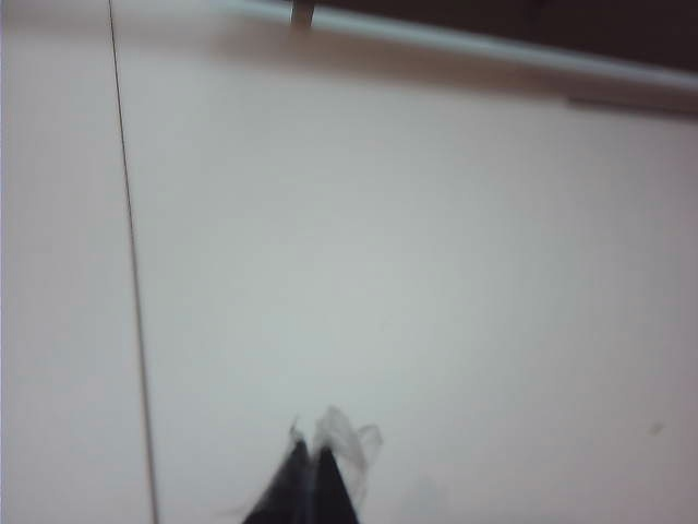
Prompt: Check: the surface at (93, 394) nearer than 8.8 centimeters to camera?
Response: No.

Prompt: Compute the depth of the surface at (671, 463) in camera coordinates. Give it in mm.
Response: Approx. 257 millimeters.

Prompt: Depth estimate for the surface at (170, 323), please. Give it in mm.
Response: Approx. 235 millimeters.

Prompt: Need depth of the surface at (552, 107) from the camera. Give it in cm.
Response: Approx. 60.4 centimeters.

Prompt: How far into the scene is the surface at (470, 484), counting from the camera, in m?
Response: Approx. 0.218 meters.

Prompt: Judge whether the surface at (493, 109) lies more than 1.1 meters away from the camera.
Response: No.

